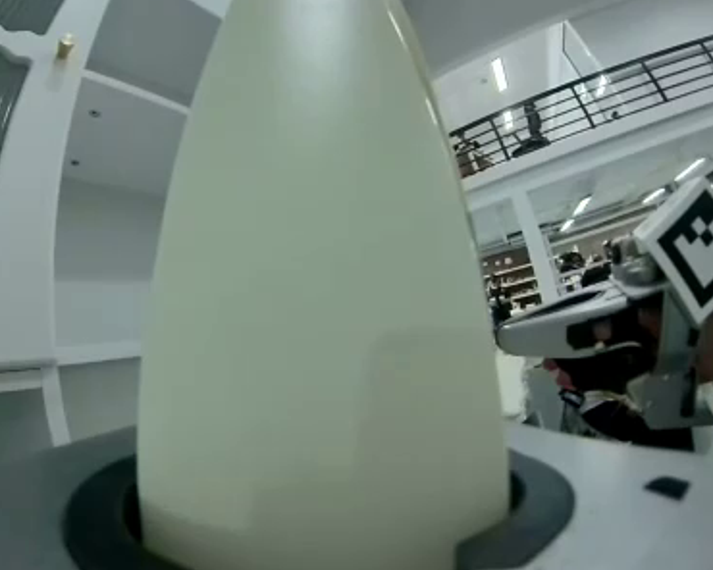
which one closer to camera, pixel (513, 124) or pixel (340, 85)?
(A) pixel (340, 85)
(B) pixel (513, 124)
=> (A)
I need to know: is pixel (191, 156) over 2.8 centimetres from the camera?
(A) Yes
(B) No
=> (A)
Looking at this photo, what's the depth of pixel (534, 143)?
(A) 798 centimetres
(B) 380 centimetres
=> (B)
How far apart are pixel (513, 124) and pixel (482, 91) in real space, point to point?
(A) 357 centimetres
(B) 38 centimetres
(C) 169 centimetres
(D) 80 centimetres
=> (D)
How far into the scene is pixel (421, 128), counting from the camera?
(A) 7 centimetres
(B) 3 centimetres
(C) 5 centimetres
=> (A)
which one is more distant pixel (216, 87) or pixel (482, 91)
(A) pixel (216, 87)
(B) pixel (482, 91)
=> (B)
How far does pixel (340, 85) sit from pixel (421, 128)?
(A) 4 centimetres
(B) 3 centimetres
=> (B)
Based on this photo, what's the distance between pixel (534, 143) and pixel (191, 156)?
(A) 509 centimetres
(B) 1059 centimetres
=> (A)
